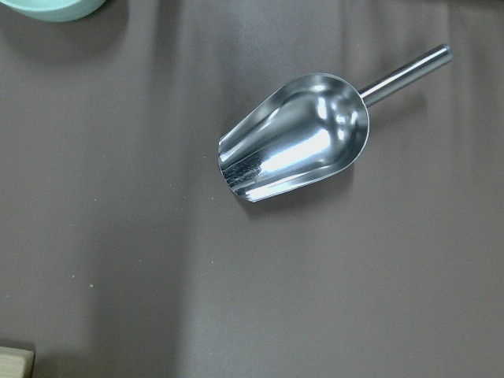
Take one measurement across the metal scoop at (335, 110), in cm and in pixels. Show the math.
Actual span ≈ 8.6 cm
Edges: (321, 73), (355, 159)
Span in the image = √((355 − 321)² + (159 − 73)²) = 92 px
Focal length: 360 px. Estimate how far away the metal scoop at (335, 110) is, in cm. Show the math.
Distance = focal length × actual span ÷ span in the image = 360 × 8.6 ÷ 92 = 33.7 cm
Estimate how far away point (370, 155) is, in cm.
37.5
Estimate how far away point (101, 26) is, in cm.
37.6
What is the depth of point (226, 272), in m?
0.357
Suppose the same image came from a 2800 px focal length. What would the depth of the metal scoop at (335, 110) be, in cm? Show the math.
Distance = focal length × actual span ÷ span in the image = 2800 × 8.6 ÷ 92 = 261.7 cm
